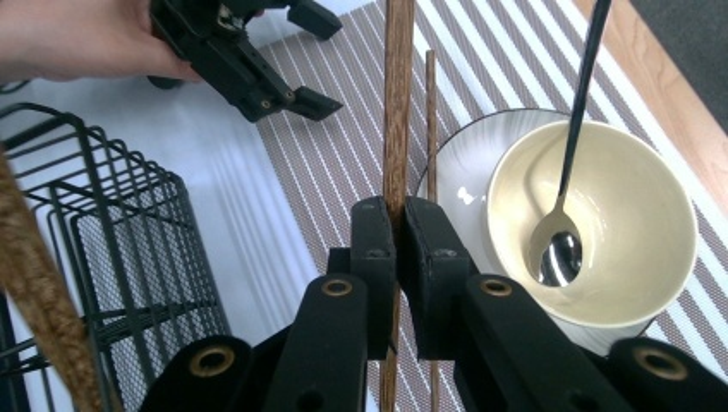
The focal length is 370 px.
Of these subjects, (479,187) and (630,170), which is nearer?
(630,170)

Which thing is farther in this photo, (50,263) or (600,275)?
(600,275)

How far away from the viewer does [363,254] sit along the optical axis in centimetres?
7.6

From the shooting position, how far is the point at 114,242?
0.521 ft

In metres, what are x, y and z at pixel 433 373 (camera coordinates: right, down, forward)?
(0.049, 0.117, 0.258)

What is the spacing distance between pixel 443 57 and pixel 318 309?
30.7 centimetres

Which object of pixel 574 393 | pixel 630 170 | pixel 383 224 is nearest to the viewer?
pixel 574 393

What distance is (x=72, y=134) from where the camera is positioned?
301 mm

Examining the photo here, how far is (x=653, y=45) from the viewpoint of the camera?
0.348 metres

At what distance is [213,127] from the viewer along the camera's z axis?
1.007 ft

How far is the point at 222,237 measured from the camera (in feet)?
0.939

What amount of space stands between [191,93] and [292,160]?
0.108 metres

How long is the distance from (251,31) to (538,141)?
0.255 m

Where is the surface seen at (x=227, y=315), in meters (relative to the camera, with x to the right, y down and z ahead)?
(-0.099, 0.080, 0.273)

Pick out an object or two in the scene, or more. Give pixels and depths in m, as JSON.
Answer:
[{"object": "dark-handled spoon", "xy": [557, 246], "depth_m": 0.241}, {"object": "cream bowl", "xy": [653, 249], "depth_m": 0.228}, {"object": "white plate", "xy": [455, 172], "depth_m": 0.283}, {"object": "thinner stick", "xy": [430, 121], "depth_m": 0.267}]

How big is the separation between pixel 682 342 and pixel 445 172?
0.207m

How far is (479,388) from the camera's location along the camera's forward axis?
0.064 m

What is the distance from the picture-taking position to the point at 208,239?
28.6cm
